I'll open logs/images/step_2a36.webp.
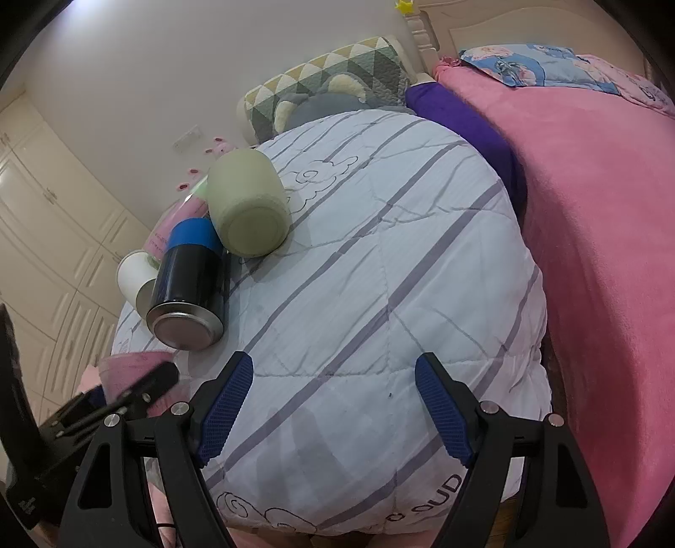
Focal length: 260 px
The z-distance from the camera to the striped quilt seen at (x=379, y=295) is 15 cm.
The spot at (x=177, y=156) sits 123 cm from the camera.
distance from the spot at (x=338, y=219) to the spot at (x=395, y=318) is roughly 10 cm
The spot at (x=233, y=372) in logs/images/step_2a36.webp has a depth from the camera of 10 cm.
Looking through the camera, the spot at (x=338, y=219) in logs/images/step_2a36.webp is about 20 cm away.
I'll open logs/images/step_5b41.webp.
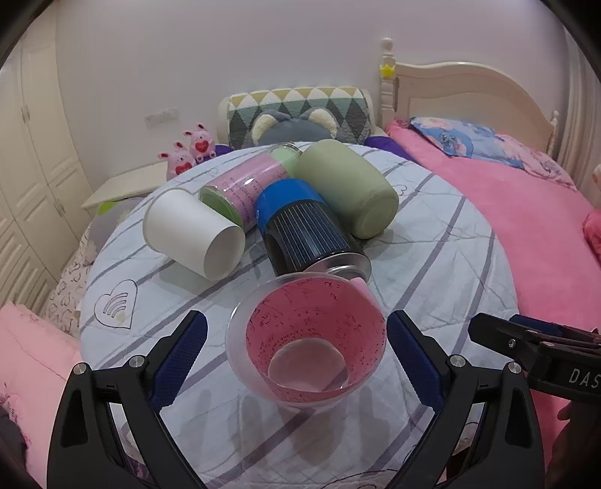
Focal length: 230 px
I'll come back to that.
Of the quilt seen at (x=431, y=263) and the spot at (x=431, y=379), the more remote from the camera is the quilt seen at (x=431, y=263).
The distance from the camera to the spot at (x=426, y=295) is 17 cm.
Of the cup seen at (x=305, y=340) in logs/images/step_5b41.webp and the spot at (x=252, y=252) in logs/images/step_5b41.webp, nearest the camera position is the cup seen at (x=305, y=340) in logs/images/step_5b41.webp.
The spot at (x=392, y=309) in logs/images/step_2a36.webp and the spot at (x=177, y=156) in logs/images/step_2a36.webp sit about 167 cm from each other.
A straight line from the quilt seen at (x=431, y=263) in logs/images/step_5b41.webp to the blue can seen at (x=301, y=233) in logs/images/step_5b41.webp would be 13 cm long.
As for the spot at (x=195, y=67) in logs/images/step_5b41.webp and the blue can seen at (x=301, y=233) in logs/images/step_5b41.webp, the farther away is the spot at (x=195, y=67) in logs/images/step_5b41.webp.
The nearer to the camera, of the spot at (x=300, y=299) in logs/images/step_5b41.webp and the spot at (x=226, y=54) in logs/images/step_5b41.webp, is the spot at (x=300, y=299) in logs/images/step_5b41.webp.
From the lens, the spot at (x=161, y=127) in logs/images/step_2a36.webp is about 104 cm away.
